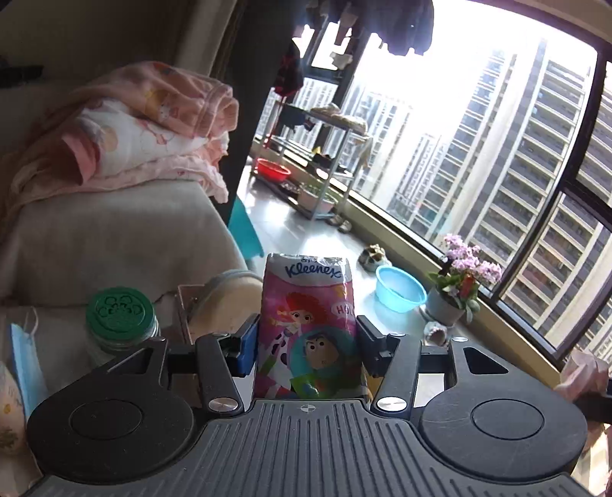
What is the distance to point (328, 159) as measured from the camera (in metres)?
2.032

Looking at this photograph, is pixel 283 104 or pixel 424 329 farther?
pixel 283 104

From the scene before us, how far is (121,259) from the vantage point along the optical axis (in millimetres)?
261

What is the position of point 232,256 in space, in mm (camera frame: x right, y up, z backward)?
(-91, -5, -347)

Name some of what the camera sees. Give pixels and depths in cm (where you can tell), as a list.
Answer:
- blue basin [400,293]: 165.0 cm
- round beige pouch [226,294]: 26.2 cm
- pink blanket [145,126]: 26.5 cm
- blue face mask [25,359]
- green-lidded jar [121,317]: 19.9 cm
- flower pot [451,310]: 143.6 cm

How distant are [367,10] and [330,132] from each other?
1322 mm

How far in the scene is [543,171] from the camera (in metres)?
1.361

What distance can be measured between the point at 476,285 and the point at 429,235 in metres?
0.702

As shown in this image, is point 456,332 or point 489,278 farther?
point 456,332

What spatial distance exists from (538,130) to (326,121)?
61.28 inches

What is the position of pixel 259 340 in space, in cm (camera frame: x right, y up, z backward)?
(-1.9, -3.7, -11.4)

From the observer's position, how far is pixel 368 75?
2137mm

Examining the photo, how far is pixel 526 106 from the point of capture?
1327 mm

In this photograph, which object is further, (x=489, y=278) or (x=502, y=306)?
(x=502, y=306)

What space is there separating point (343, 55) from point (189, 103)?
2.428 m

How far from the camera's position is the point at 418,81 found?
6.074 feet

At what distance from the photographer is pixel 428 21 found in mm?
1280

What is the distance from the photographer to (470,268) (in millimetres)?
1392
